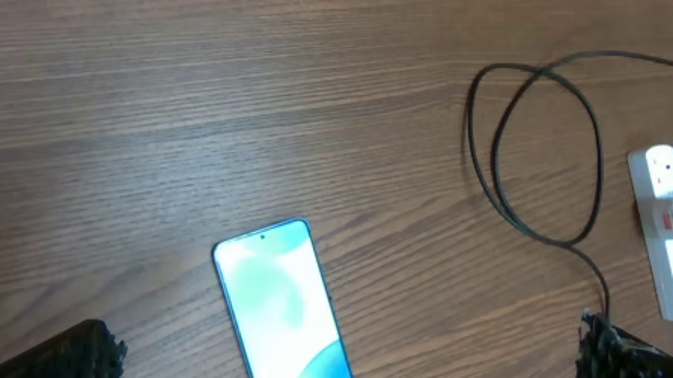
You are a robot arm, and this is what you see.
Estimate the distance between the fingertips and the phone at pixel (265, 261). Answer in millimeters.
around 281 mm
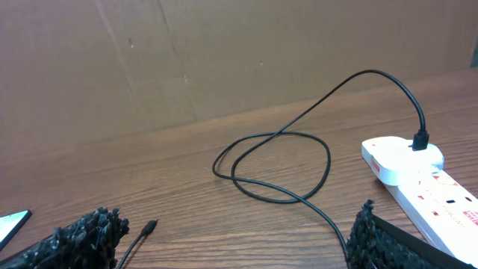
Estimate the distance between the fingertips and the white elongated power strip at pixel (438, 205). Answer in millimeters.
around 263 mm
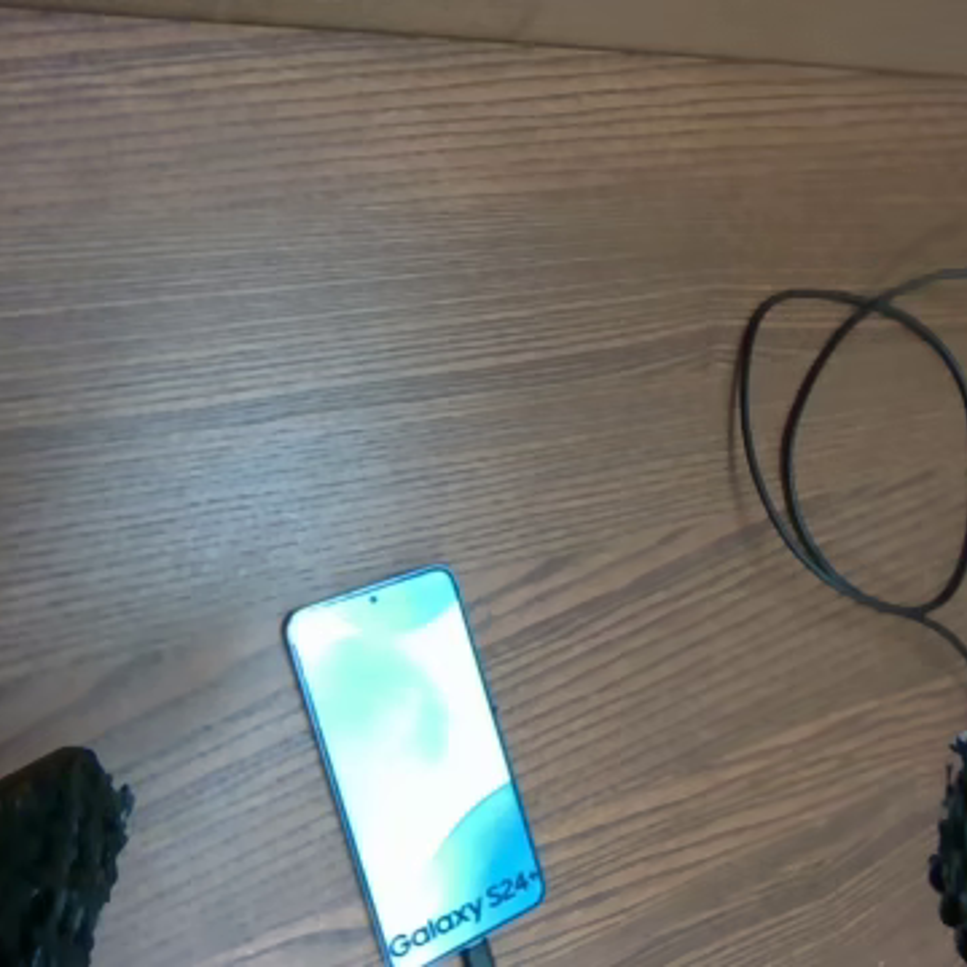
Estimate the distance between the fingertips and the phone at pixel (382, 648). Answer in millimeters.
around 282 mm
